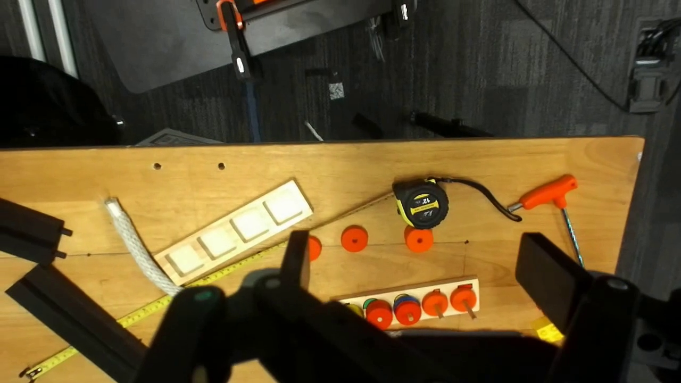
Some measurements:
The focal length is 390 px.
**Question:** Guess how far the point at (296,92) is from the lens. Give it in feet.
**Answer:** The estimated depth of the point at (296,92) from the camera is 4.4 feet.

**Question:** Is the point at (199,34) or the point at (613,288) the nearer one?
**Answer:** Of the two, the point at (199,34) and the point at (613,288), the one nearest the camera is the point at (613,288).

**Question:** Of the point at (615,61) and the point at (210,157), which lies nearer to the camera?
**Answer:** The point at (615,61) and the point at (210,157) differ in depth, and the closer of them is the point at (210,157).

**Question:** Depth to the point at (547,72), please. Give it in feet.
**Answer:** The point at (547,72) lies at roughly 4.5 feet from the camera.

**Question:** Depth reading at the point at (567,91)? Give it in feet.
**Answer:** The camera sees the point at (567,91) at a depth of 4.6 feet.

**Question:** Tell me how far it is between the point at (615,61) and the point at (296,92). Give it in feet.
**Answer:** The point at (615,61) and the point at (296,92) sit about 3.7 feet from each other.

